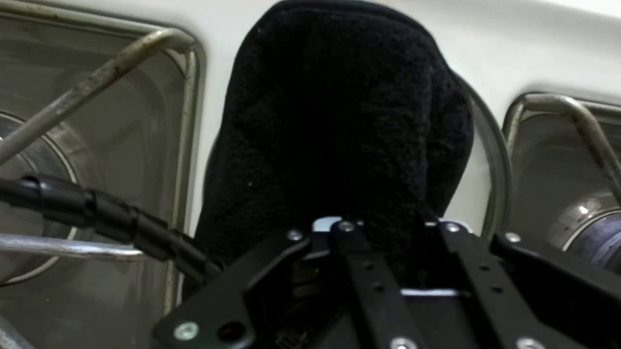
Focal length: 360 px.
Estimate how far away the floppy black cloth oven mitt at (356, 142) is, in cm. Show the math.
True size ≈ 10.5 cm
Edge pixels: (222, 120), (466, 161)
Size in pixels = √((466 - 222)² + (161 - 120)²) = 247 px
Distance = focal length × true size / size in pixels = 360 × 10.5 / 247 = 15.3 cm
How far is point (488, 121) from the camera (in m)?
0.204
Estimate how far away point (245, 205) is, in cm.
15.2
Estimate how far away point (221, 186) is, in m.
0.151
